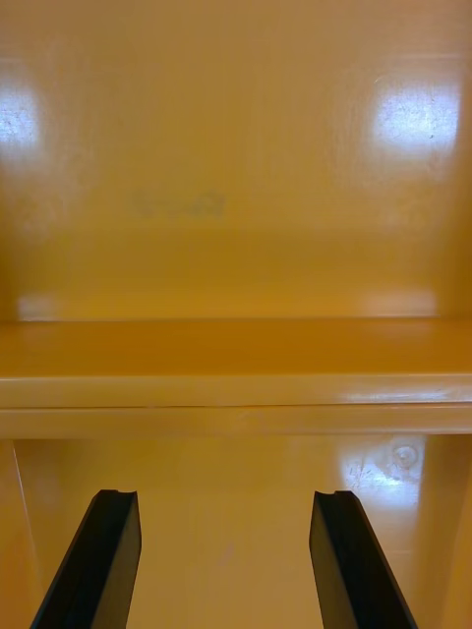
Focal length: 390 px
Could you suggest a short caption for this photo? Gripper facing an empty glossy shelf
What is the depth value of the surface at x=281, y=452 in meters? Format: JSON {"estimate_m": 0.253}
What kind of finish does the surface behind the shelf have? Glossy, with bright reflections
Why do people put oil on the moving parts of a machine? Oil reduces friction, so the parts move smoothly and wear out more slowly.
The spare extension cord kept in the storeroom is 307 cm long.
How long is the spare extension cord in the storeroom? 307 cm
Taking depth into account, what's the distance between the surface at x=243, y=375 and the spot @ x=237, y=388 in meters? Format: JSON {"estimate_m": 0.006}
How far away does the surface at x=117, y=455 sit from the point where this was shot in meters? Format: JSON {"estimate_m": 0.253}
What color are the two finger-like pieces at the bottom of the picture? Black or very dark
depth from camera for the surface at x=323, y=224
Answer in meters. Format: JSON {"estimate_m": 0.210}
